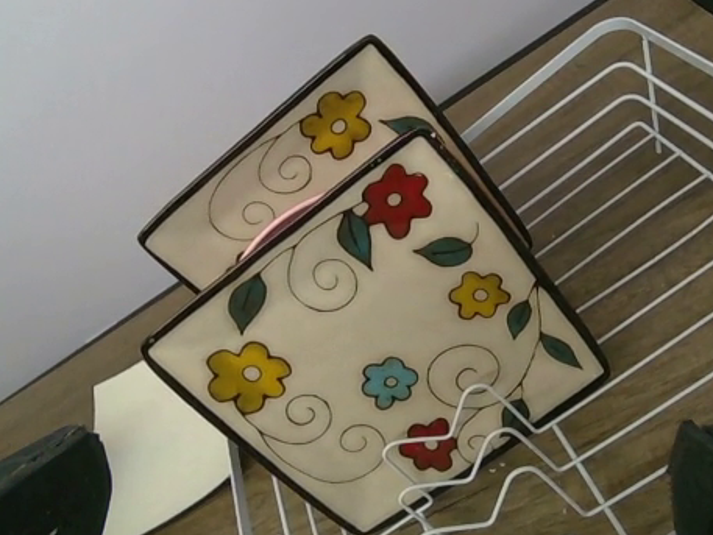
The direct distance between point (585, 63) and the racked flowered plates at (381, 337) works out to 0.38 m.
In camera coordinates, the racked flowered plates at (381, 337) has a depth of 0.37 m.
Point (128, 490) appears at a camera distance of 0.62 m.
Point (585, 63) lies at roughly 0.58 m from the camera.
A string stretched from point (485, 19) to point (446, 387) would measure 0.44 m.
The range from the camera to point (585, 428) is 0.41 m.
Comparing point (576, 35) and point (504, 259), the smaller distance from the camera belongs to point (504, 259).
